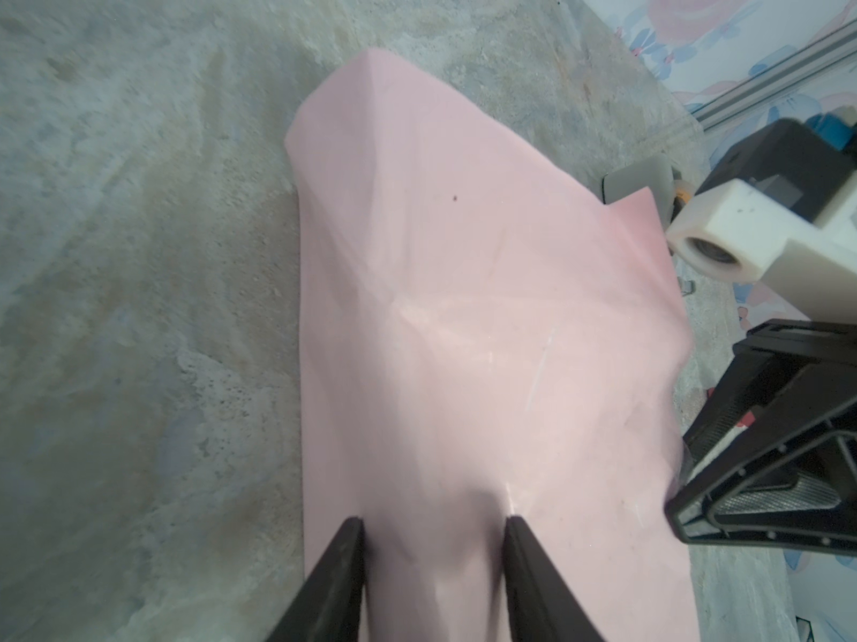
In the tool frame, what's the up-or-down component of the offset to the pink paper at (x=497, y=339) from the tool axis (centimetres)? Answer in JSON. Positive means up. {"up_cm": 4.4}
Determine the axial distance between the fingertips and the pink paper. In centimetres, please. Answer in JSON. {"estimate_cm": 2.1}
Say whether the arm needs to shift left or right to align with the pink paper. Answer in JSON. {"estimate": "right"}
